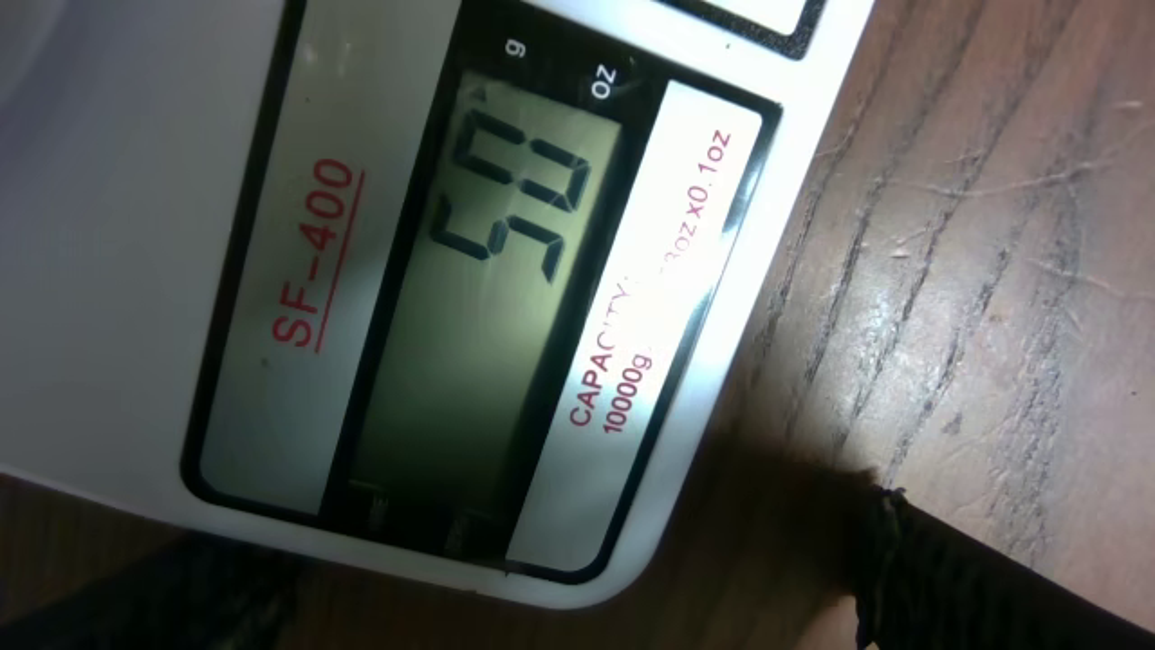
Operator: I'm curious, is the display @ (x=527, y=150) wider than 4 cm?
Robot: no
Operator: Imagine sliding the display @ (x=527, y=150) to where the scale @ (x=394, y=222) is: how far left/right, up/down and forward/back does it go, by the camera's axes?
Robot: 1.6 cm to the left, 0.9 cm down, 0.0 cm back
